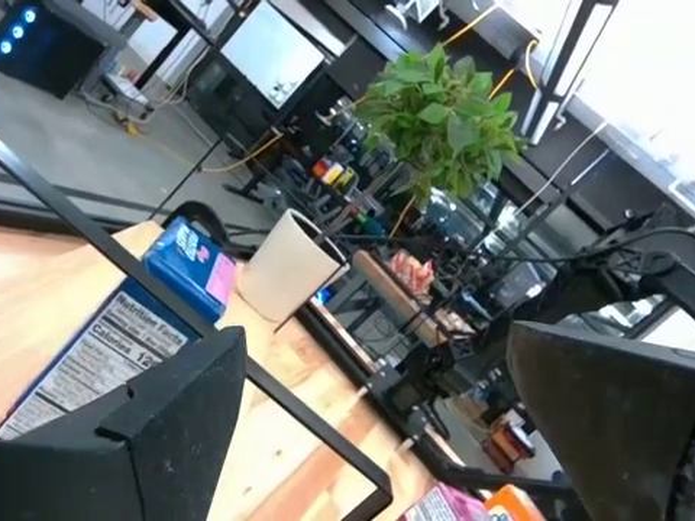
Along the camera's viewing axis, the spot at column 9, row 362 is 0.24 m out.
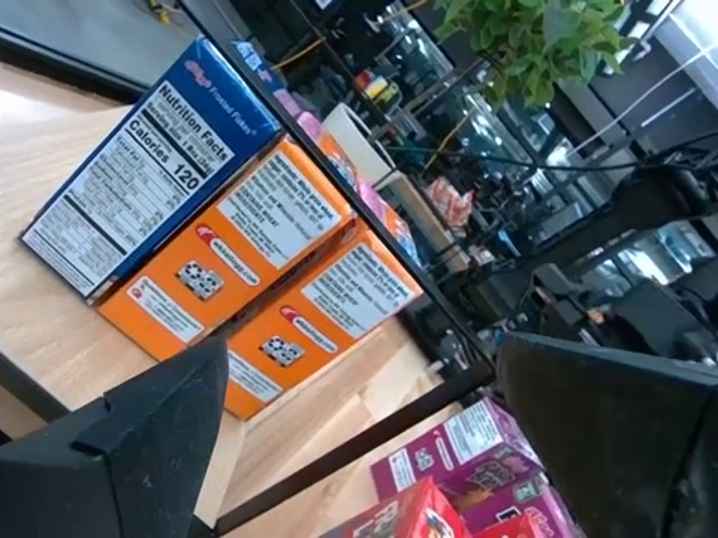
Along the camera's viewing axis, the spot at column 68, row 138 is 0.26 m out.
